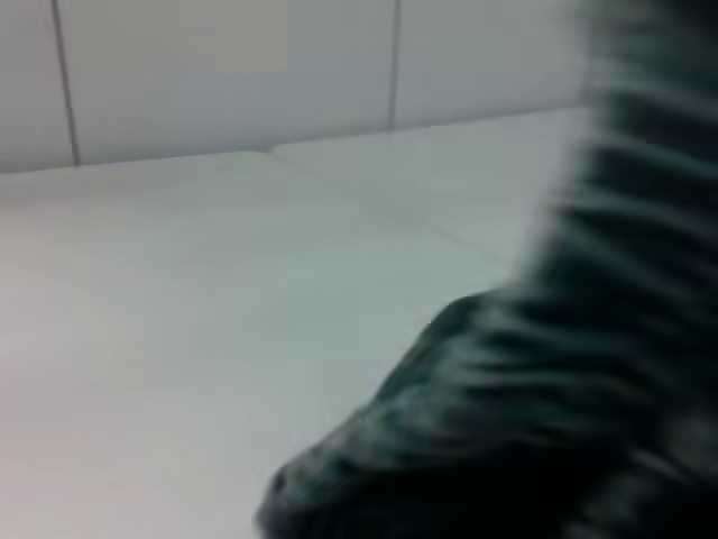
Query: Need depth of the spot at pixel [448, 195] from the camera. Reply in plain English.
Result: Somewhere near 0.607 metres.
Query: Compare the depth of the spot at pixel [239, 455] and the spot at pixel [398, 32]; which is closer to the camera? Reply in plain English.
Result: the spot at pixel [239, 455]
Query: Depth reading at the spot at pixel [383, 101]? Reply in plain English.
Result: Roughly 0.789 metres.
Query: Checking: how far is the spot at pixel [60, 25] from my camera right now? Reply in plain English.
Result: Estimated at 0.585 metres.
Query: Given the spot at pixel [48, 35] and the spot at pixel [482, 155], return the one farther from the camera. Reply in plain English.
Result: The spot at pixel [482, 155] is deeper.
